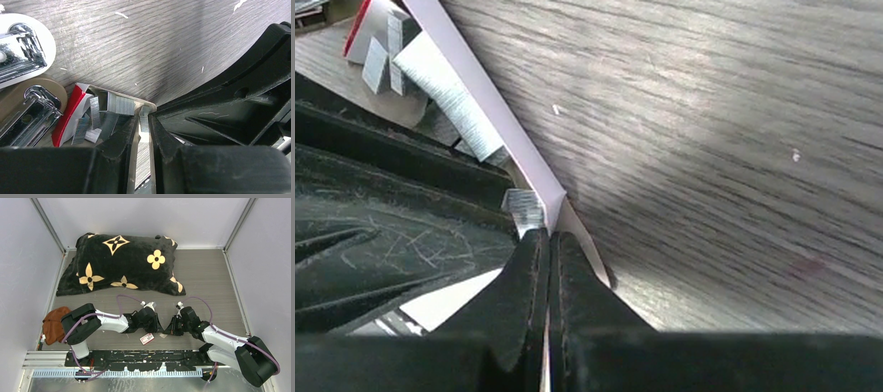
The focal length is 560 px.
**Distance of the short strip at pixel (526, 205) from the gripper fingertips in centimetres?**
1.3 cm

